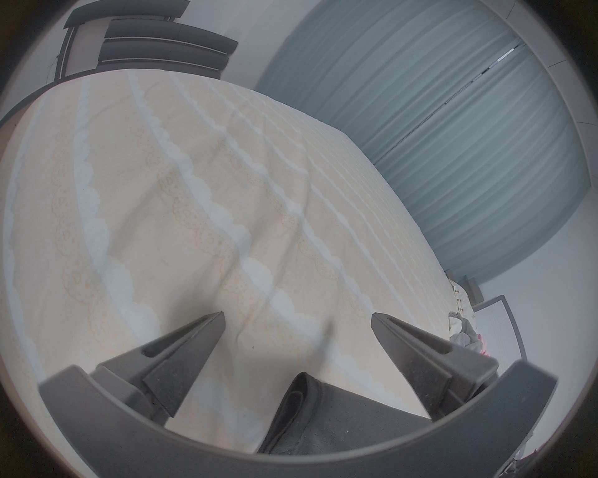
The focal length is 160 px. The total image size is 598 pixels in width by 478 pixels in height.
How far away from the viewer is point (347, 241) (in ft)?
0.68

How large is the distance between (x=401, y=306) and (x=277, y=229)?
0.24 metres

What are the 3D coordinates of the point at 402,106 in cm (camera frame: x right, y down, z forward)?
(84.8, -107.9, 93.1)

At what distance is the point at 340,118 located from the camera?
1.24m

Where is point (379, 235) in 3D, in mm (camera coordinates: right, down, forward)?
(161, -6, 302)

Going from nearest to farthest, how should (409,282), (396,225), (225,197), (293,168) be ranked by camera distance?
(225,197) → (293,168) → (409,282) → (396,225)

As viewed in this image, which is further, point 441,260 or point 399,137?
point 441,260

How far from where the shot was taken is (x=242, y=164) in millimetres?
150

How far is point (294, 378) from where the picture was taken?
0.273 ft

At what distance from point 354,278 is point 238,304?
0.438ft

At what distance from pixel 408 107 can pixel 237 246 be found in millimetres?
1631

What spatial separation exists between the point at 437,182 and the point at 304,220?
1.53 meters

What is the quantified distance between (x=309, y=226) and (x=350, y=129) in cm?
151.3

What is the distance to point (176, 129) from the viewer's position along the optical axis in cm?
11.5

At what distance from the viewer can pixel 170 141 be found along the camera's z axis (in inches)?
4.11

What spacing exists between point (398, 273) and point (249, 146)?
327 mm

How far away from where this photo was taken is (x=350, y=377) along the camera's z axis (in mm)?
107

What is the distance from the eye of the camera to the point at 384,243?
30.3cm

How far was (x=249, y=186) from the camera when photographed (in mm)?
140

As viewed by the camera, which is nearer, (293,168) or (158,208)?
(158,208)

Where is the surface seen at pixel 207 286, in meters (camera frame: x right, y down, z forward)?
(-0.052, 0.027, 0.083)

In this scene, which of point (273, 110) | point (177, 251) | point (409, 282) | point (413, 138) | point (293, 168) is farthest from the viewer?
point (413, 138)
